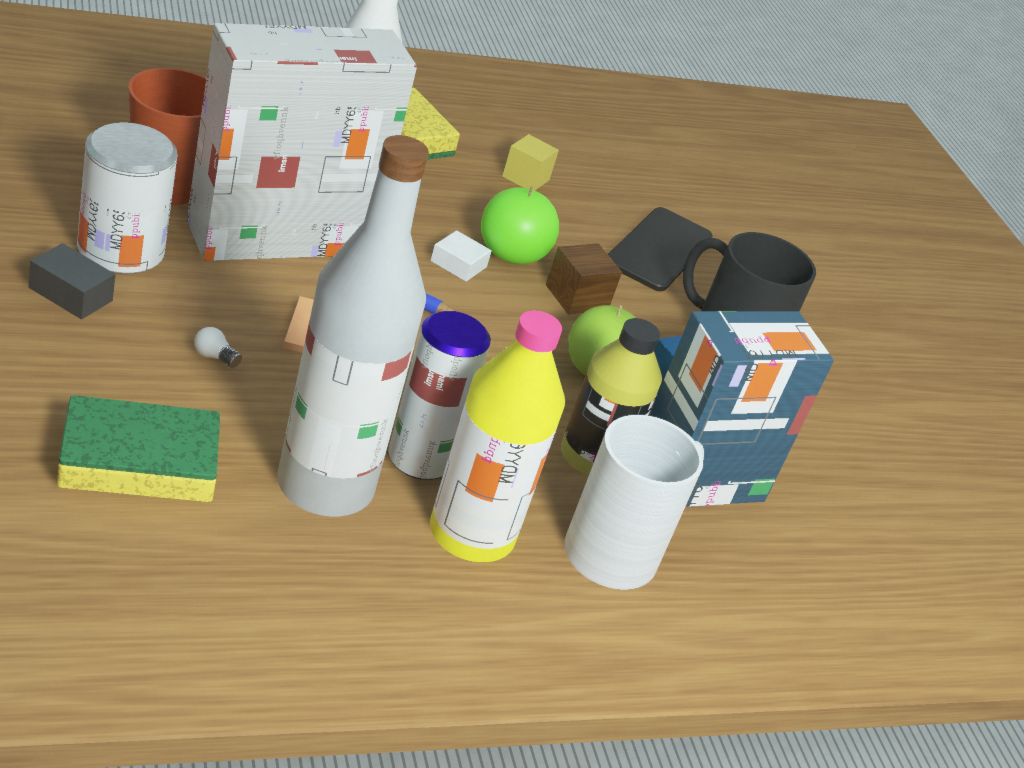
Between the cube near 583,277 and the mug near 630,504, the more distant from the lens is the cube.
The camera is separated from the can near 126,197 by 123 centimetres.
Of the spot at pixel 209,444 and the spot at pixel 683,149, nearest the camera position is the spot at pixel 209,444.
